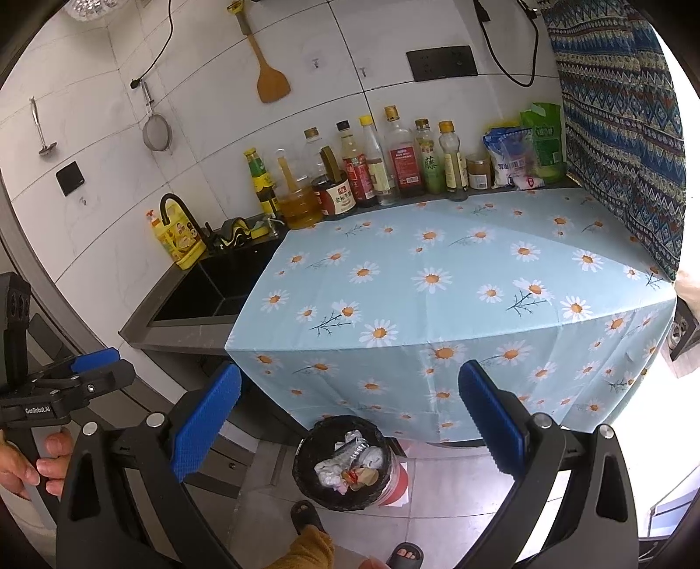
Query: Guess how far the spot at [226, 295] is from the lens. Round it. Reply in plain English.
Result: Along the camera's viewing axis, the spot at [226, 295] is 0.95 meters out.
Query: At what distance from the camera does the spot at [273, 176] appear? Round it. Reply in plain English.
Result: The camera sees the spot at [273, 176] at a depth of 0.72 meters.
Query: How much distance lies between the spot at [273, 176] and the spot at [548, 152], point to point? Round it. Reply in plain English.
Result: The spot at [273, 176] and the spot at [548, 152] sit about 0.79 meters from each other.
